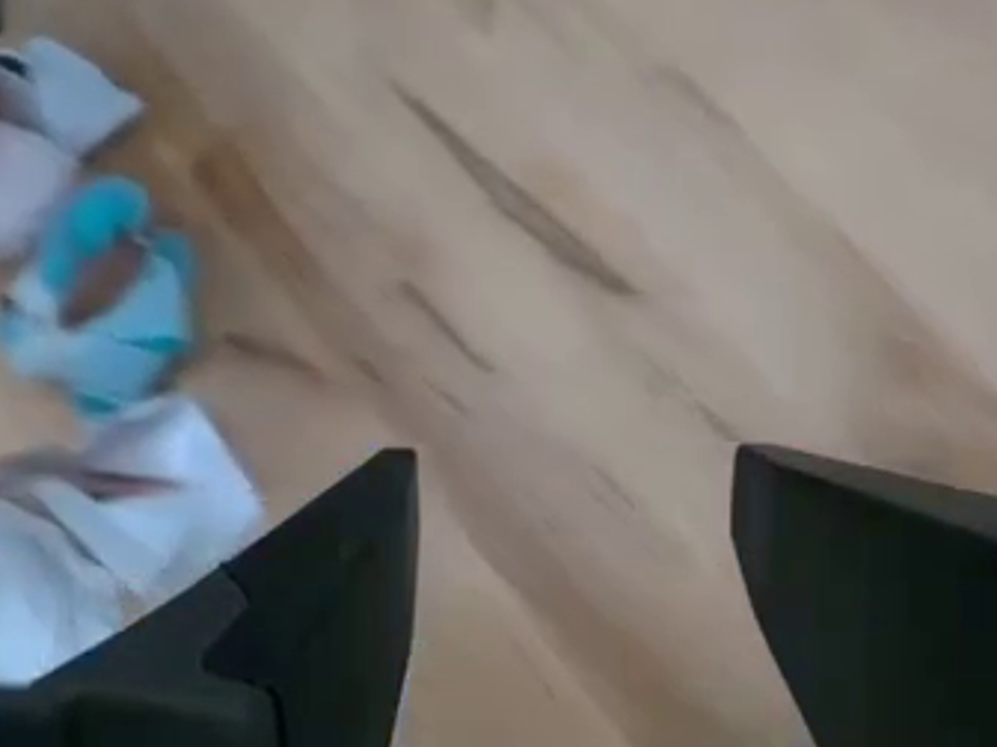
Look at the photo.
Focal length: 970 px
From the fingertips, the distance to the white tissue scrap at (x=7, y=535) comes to 0.187 meters.
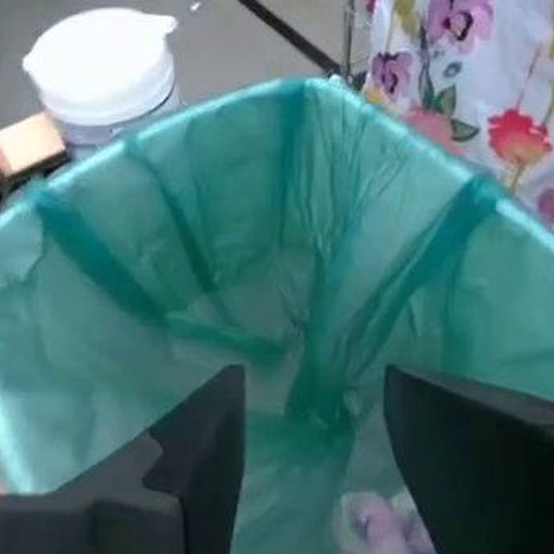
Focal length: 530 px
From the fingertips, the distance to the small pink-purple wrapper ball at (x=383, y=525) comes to 0.194 meters.
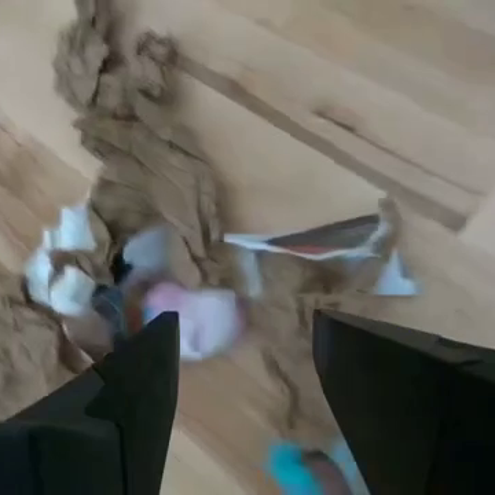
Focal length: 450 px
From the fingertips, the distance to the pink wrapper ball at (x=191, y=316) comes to 0.121 meters.
